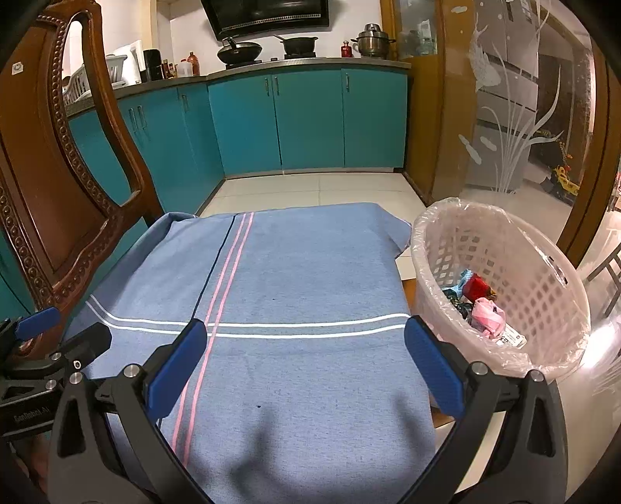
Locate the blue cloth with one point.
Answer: (x=294, y=279)
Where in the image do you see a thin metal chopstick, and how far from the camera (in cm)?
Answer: No thin metal chopstick in this image
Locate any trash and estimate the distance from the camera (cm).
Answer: (x=479, y=306), 28.0 cm
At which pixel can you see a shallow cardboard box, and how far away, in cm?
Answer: Not in this picture
